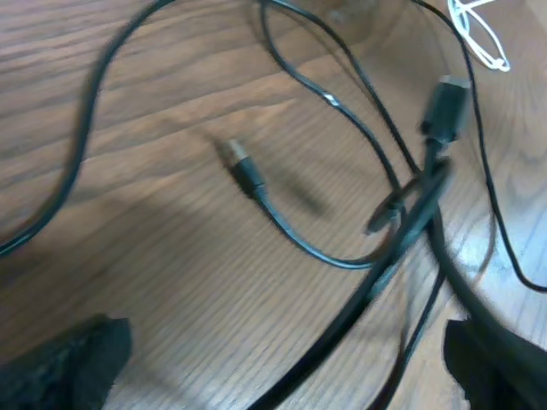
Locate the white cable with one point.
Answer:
(479, 33)

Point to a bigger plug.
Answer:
[446,108]

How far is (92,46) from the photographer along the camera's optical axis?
7.71 inches

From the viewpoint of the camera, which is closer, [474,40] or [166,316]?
[166,316]

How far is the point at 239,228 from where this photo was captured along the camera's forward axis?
0.653ft

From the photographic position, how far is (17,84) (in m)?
0.170

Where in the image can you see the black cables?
(414,196)

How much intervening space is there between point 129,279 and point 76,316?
24 mm

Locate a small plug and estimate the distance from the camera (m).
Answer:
(239, 160), 0.205 m

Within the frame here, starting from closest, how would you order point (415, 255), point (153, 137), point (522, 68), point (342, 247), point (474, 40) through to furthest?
point (153, 137)
point (342, 247)
point (415, 255)
point (474, 40)
point (522, 68)

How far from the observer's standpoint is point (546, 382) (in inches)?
2.52

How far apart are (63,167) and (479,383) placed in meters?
0.174

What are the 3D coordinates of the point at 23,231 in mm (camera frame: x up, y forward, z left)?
(-11, 150, 99)

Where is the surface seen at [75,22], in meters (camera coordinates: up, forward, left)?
(0.095, 0.196, 0.103)

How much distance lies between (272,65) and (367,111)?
0.087 meters

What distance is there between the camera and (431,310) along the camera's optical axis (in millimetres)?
250

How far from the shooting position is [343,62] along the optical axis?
304 mm

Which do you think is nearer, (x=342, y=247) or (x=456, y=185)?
(x=342, y=247)

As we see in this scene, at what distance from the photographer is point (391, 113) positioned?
311 millimetres

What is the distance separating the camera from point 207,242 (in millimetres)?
187

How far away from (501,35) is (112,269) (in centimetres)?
61.8
